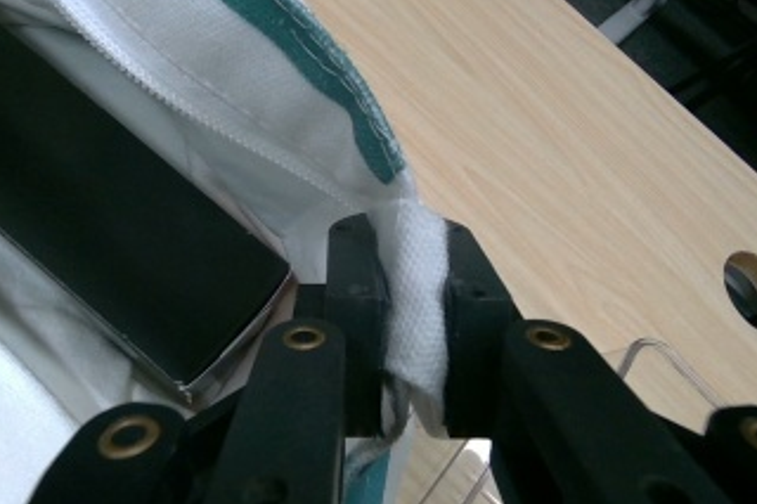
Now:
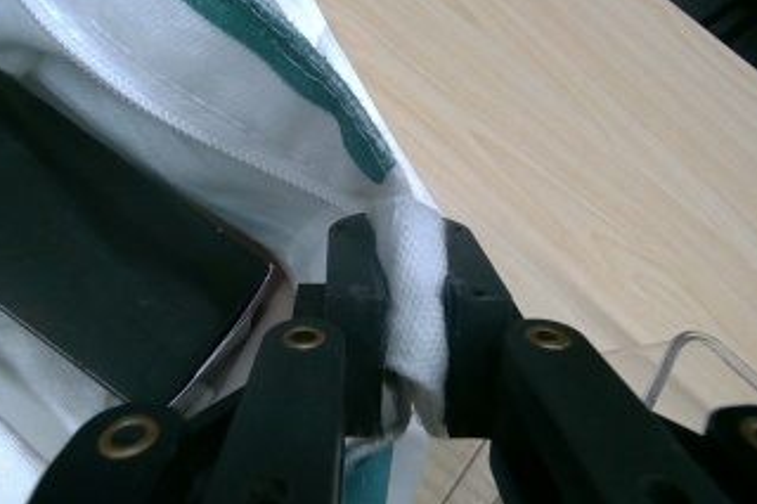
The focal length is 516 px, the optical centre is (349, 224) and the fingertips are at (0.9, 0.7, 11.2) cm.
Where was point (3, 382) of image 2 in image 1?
[39, 354]
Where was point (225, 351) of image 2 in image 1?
[239, 345]
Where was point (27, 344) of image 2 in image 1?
[59, 324]
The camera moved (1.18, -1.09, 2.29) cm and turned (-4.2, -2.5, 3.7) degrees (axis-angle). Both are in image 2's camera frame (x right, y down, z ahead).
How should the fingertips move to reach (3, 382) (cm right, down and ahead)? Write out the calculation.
Match in image 1: (39, 354)
Lens distortion: small
Without the rotation = (39, 354) rotated by (4.2, 2.5, -3.7) degrees = (81, 330)
Disparity in x = 81 − 3 = 78 px
Pixels from centre = 81 − 349 = -268 px
Depth = (focal length × move right − pixels from centre × move ahead) ÷ disparity = (516 × 1.18 − (-268) × 2.29) ÷ 78 = (608.88 − (-613.72)) ÷ 78 = 1222.6 ÷ 78 = 15.7 cm
Right of the camera = (x − centre x) × depth ÷ focal length = (3 − 349) × 15.7 ÷ 516 = -10.5 cm
Down from the camera = (y − centre y) × depth ÷ focal length = (382 − 224) × 15.7 ÷ 516 = 4.8 cm
Offset = (right, down, depth) − fingertips = (-10.5, 4.8, 15.7) − (0.9, 0.7, 11.2) = (-11.4, 4.1, 4.5) cm
Would closing now pinch that exact spot? no
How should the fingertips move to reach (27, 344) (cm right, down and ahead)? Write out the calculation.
Match in image 1: (59, 324)
Lens distortion: small
Without the rotation = (59, 324) rotated by (4.2, 2.5, -3.7) degrees = (97, 301)
Disparity in x = 97 − 27 = 70 px
Pixels from centre = 97 − 349 = -252 px
Depth = (focal length × move right − pixels from centre × move ahead) ÷ disparity = (516 × 1.18 − (-252) × 2.29) ÷ 70 = (608.88 − (-577.08)) ÷ 70 = 1185.96 ÷ 70 = 16.9 cm
Right of the camera = (x − centre x) × depth ÷ focal length = (27 − 349) × 16.9 ÷ 516 = -10.5 cm
Down from the camera = (y − centre y) × depth ÷ focal length = (344 − 224) × 16.9 ÷ 516 = 3.9 cm
Offset = (right, down, depth) − fingertips = (-10.5, 3.9, 16.9) − (0.9, 0.7, 11.2) = (-11.4, 3.2, 5.7) cm
Would closing now pinch that exact spot? no
